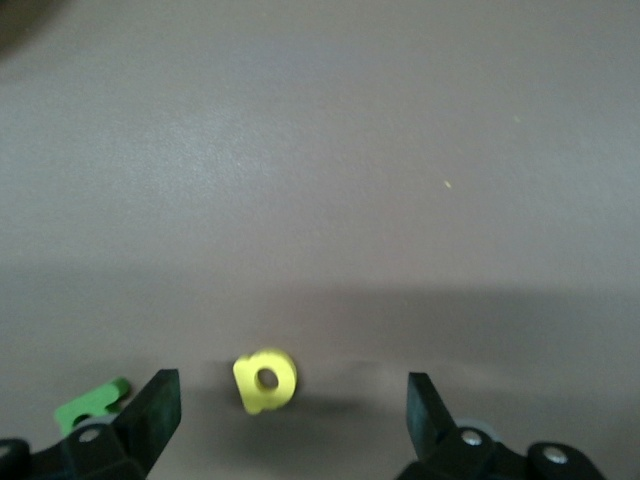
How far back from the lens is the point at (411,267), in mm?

roughly 168 mm

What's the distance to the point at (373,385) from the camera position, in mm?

roughly 170 mm

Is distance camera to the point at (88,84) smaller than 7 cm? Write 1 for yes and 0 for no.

0

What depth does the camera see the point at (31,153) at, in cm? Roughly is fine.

roughly 18 cm

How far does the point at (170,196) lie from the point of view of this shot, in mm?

roughly 174 mm

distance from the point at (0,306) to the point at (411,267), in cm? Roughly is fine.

roughly 19 cm

